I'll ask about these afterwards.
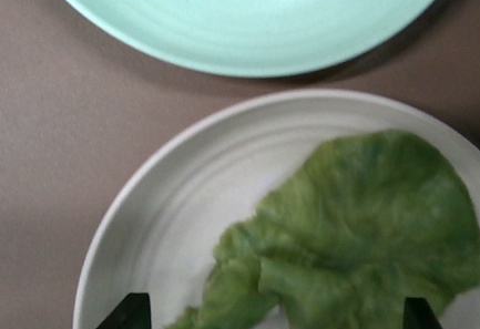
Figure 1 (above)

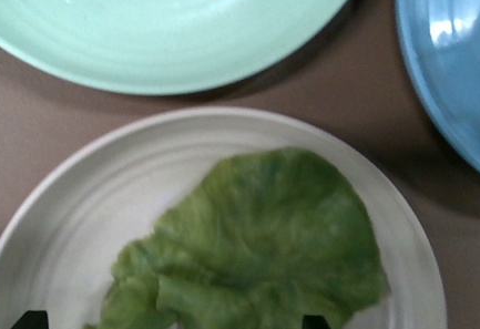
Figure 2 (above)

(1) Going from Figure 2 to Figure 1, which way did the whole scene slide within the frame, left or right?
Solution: right
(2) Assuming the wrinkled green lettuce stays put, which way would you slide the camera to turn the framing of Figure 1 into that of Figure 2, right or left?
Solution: right
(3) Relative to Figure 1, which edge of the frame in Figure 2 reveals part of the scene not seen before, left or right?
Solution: right
